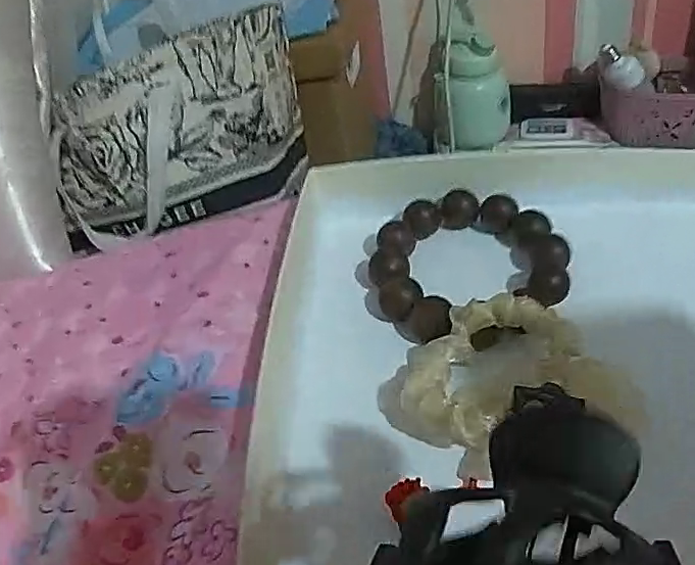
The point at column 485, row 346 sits 23.6cm from the camera.
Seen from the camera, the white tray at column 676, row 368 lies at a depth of 23.2cm.
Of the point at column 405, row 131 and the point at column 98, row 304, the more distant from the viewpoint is the point at column 405, row 131.
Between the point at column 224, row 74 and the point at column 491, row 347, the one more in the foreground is the point at column 491, row 347.
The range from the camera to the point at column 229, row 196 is 58.3cm.
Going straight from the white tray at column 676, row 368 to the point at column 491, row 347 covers 7.9cm.
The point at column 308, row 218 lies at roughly 31.0cm from the camera.
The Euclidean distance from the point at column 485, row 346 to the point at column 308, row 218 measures 11.7cm.
